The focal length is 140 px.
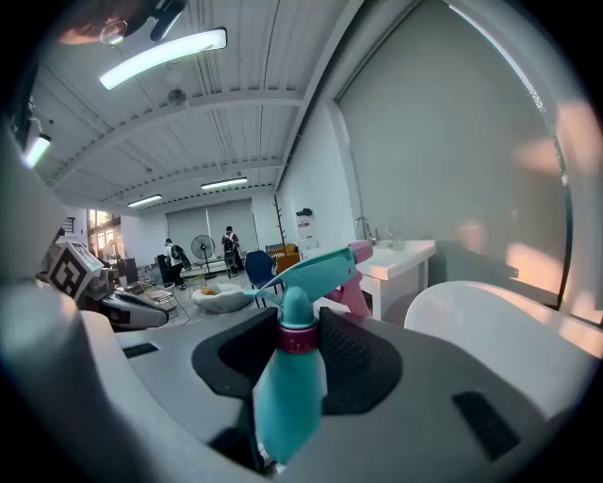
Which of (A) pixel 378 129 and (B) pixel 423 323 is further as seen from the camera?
(A) pixel 378 129

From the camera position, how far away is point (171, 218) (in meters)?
4.022

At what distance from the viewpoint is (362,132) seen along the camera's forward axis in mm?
1173

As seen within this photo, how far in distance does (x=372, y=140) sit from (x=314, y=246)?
1750 mm

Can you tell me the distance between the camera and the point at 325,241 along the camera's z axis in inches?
82.35

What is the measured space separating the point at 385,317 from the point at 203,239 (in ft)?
16.843

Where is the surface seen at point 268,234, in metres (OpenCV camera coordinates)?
(-1.189, -0.169, 4.887)

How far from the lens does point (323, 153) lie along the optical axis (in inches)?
65.86

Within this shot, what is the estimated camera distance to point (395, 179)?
3.239 ft

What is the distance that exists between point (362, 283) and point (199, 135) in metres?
3.147

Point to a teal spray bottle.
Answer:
(288,397)

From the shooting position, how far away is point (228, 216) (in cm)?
459.4

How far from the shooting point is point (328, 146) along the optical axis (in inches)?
60.53

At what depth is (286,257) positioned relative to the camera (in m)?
2.821

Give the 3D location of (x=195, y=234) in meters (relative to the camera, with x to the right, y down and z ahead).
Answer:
(-3.695, -0.168, 4.267)

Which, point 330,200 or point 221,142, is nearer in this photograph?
point 330,200

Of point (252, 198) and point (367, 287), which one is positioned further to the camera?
point (252, 198)

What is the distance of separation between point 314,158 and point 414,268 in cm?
195.3
